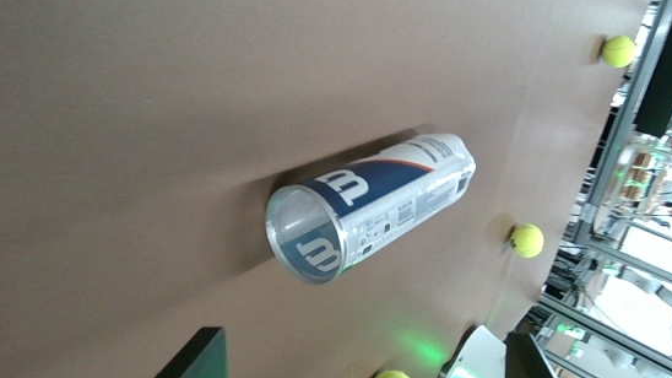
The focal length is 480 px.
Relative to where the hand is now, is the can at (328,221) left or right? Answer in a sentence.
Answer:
In this image, the can at (328,221) sits on the gripper's left.
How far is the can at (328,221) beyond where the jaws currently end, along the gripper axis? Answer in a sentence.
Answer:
The fingertips would draw level with the can at (328,221) after a forward move of 169 mm.
